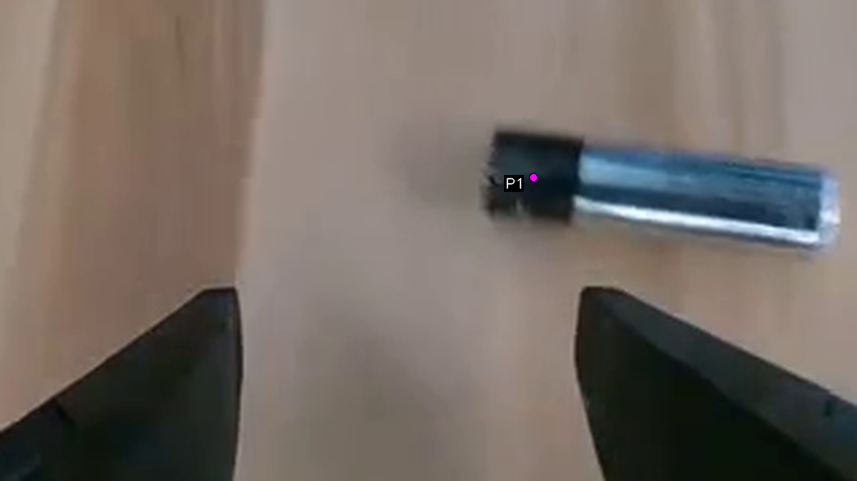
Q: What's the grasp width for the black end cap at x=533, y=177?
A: 0.5 inches
